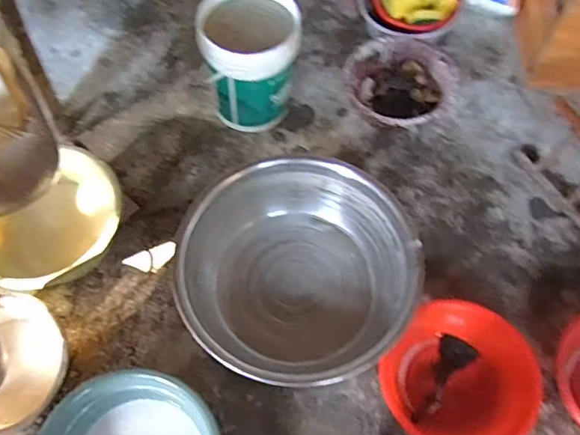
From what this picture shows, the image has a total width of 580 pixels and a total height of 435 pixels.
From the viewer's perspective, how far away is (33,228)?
1.612 meters

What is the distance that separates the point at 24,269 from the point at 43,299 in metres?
0.151

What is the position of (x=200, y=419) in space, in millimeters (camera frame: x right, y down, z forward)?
(-216, 490, 1253)

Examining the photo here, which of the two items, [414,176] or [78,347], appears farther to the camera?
[414,176]

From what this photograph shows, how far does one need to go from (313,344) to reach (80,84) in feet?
4.137

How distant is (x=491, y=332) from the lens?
4.536 feet

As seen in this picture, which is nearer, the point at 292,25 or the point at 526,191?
the point at 292,25

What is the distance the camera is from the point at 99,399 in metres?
1.283

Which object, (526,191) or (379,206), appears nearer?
(379,206)

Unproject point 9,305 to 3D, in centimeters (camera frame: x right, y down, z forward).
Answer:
(-81.7, 25.7, 148.9)

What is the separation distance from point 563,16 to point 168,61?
1.283 metres

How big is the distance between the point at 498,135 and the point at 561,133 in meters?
0.215

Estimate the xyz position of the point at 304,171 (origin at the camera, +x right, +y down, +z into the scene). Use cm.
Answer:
(4.0, -13.1, 153.9)

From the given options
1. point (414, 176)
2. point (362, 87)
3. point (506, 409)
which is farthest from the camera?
point (362, 87)

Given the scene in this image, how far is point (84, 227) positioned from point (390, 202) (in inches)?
36.32

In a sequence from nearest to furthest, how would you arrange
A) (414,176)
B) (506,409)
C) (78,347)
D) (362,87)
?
(506,409)
(78,347)
(414,176)
(362,87)

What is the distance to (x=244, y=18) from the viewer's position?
5.083 feet

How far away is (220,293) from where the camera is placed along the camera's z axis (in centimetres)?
154.1

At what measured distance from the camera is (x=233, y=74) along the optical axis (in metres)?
1.584

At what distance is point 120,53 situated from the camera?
196.5 cm

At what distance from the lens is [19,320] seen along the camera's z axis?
59.56 inches

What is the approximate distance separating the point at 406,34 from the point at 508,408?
1.253 m

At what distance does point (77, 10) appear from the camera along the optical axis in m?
2.113
